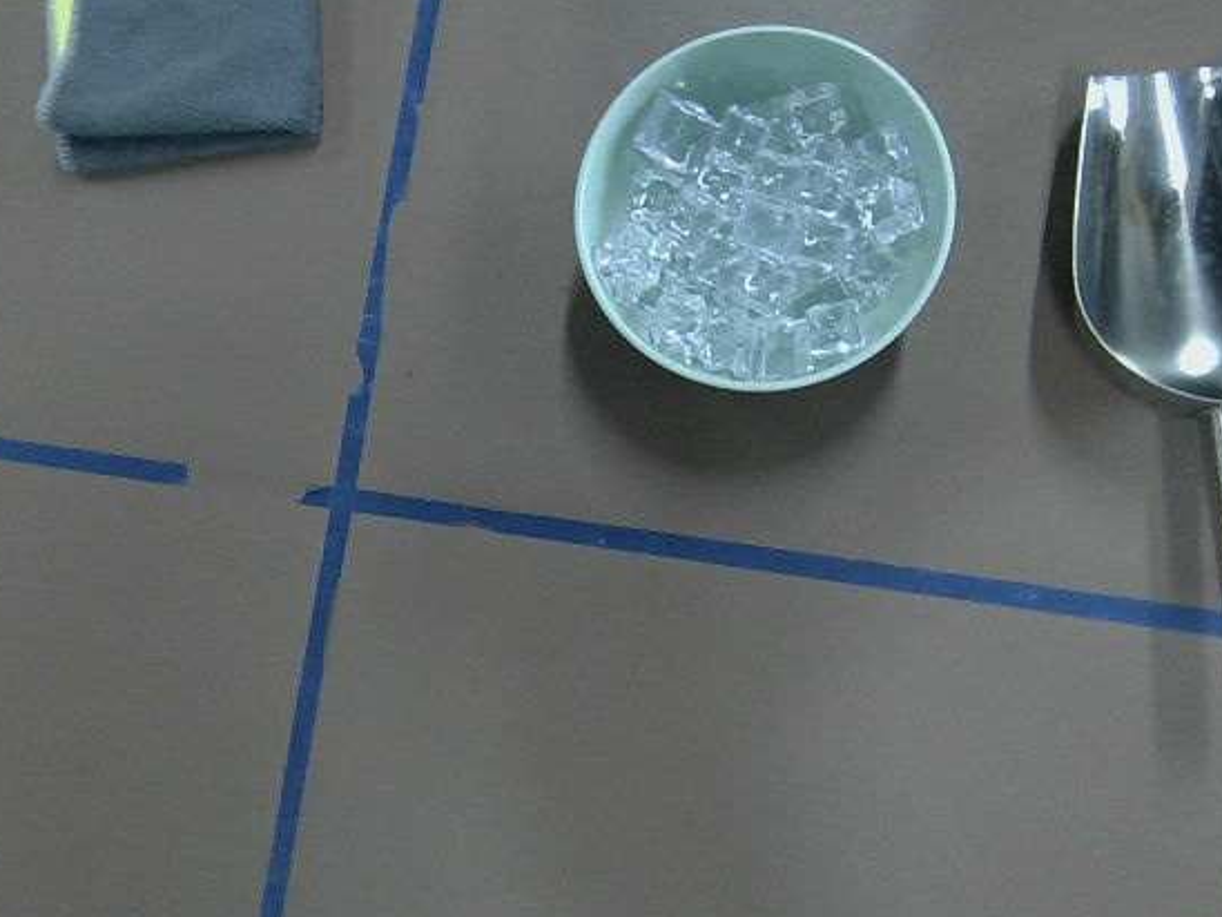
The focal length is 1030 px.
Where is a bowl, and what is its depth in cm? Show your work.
Pixel: (748, 63)
Endpoints: (576, 208), (955, 208)
Size in pixels = 955 - 576 = 379 px
Real size ~ 13.5 cm
Distance from the camera = focal length * real size / size in pixels = 1030 * 13.5 / 379 = 36.7 cm
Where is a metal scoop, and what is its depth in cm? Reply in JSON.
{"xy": [1180, 206], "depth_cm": 38.6}
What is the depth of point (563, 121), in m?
0.444
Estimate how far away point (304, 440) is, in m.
0.446
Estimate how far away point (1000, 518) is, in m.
0.405
